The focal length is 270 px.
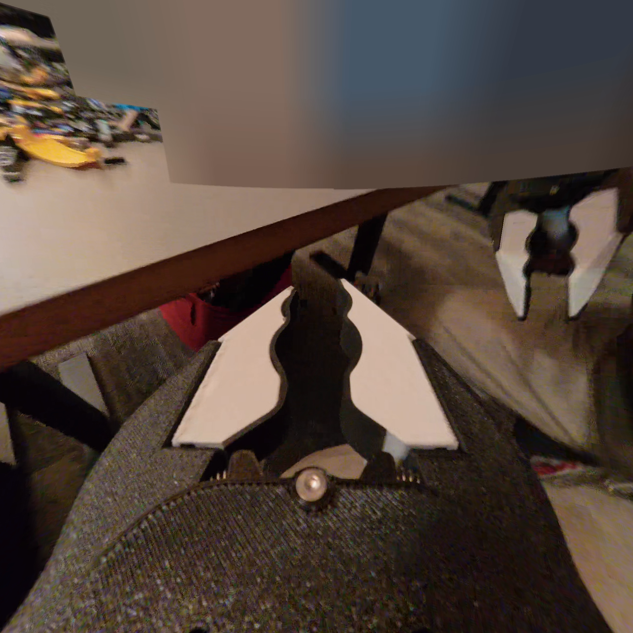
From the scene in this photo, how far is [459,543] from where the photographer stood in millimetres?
45

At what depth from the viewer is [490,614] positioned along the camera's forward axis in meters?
0.038

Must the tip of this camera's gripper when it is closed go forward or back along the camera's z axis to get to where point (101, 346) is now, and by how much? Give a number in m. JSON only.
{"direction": "forward", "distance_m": 0.757}

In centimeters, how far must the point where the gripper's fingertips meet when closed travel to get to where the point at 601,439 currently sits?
36.8

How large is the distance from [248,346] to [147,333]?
1.050m

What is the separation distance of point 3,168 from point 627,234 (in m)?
0.439

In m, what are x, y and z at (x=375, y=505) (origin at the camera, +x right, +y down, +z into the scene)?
(0.011, 0.035, 0.049)

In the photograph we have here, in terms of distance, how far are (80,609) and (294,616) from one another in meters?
0.031

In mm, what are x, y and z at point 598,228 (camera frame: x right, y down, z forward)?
(200, -62, 188)

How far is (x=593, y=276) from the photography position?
0.602ft

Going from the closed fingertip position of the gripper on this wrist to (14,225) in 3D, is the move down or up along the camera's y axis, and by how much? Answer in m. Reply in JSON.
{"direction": "up", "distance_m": 0.041}

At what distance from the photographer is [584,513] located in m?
0.222

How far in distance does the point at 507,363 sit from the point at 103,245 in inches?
17.60

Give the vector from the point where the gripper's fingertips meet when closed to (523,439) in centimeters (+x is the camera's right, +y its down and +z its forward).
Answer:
(28.2, 18.3, 21.0)

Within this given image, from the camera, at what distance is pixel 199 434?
65mm

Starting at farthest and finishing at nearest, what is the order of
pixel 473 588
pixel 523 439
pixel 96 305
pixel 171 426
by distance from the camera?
pixel 523 439, pixel 96 305, pixel 171 426, pixel 473 588

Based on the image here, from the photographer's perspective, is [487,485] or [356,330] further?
[356,330]

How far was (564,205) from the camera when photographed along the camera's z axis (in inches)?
8.83

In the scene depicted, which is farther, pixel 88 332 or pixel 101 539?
pixel 88 332

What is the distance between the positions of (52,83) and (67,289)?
0.381 metres

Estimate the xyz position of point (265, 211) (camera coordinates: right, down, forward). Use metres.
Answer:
(-0.039, -0.080, 0.201)

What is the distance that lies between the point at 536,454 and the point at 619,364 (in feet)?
0.466

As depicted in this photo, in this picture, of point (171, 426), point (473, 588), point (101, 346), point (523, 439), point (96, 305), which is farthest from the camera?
point (101, 346)

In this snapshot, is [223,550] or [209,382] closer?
[223,550]

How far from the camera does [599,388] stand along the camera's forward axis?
11.83 inches

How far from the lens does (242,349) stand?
0.091 m

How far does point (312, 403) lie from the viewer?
853 mm
